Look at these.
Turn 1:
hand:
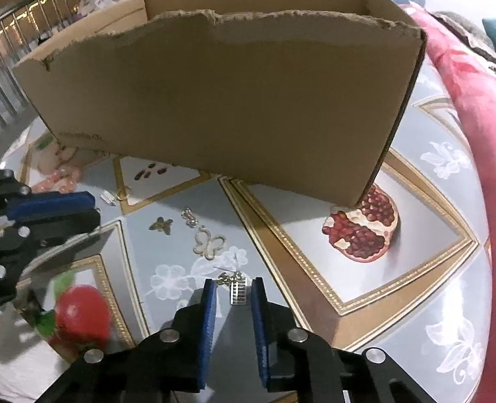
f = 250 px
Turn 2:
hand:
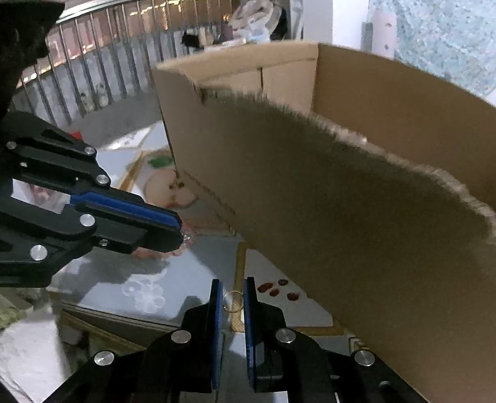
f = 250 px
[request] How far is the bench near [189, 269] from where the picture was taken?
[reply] Approximately 0.161 metres
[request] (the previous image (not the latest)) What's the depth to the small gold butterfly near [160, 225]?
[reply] Approximately 0.144 metres
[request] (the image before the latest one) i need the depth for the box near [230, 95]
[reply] Approximately 0.105 metres
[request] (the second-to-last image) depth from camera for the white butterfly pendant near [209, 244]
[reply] Approximately 0.135 metres
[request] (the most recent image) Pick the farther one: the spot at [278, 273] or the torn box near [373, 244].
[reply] The spot at [278, 273]
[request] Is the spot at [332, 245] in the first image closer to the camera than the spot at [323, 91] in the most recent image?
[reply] Yes
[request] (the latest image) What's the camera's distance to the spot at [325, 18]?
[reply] Approximately 1.405 metres
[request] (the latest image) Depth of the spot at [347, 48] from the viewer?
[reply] Approximately 0.223 metres
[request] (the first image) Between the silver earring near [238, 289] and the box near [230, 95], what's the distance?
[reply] Approximately 0.092 metres
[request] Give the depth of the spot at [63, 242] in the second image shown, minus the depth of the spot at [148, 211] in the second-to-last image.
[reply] -0.052 metres
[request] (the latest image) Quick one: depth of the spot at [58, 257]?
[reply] Approximately 0.093 metres
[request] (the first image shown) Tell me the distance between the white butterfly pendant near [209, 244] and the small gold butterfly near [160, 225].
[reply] Approximately 0.034 metres
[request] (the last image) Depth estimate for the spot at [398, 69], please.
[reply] Approximately 0.191 metres
